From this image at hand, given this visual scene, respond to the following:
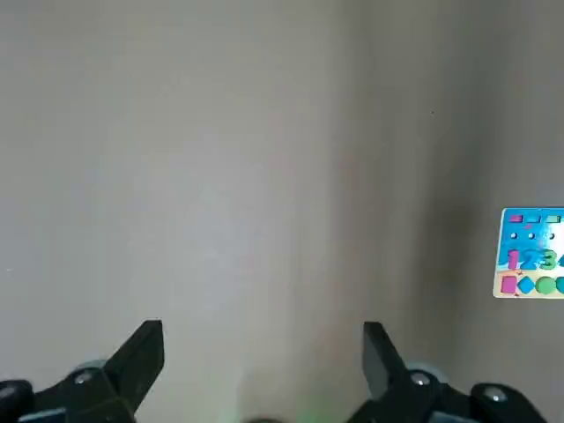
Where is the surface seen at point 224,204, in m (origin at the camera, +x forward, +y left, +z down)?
(0.641, 0.111, -0.021)

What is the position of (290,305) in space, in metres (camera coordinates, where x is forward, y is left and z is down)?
(0.672, -0.014, 0.175)

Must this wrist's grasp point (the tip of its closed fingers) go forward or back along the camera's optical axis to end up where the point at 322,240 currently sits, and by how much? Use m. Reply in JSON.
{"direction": "forward", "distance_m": 0.493}

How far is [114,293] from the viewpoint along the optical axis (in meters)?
0.676

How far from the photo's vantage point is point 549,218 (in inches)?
24.75

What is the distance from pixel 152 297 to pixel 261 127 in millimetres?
394

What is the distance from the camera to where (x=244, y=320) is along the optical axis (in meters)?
0.679

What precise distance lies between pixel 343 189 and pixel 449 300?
30.4 cm

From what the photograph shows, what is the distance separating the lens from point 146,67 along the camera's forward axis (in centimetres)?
60.2

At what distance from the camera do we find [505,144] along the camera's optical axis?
612mm

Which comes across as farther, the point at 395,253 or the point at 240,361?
the point at 240,361

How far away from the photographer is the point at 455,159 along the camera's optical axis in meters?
0.619

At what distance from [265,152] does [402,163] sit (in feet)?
0.819

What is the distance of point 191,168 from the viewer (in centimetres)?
63.1

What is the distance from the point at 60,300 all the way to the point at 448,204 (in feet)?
2.557

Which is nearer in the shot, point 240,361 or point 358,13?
point 358,13

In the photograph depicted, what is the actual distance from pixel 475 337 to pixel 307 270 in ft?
1.187

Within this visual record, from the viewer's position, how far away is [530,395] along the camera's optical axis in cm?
69.4

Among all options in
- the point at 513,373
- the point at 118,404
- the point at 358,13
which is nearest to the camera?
the point at 118,404

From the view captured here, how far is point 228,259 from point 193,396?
31.0cm

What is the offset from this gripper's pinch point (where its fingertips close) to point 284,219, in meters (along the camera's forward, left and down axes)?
(0.488, -0.010, -0.044)

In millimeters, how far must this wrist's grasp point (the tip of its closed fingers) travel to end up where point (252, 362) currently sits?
595

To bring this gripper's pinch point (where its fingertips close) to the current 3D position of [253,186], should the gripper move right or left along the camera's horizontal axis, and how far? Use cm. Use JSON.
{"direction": "left", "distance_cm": 4.7}

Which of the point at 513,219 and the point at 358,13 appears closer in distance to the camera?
the point at 358,13

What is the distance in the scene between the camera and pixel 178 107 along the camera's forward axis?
24.12 inches

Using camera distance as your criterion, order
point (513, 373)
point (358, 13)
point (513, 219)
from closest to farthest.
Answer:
point (358, 13) < point (513, 219) < point (513, 373)

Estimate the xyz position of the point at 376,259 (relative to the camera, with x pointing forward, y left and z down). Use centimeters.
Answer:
(65.2, -17.8, 8.3)
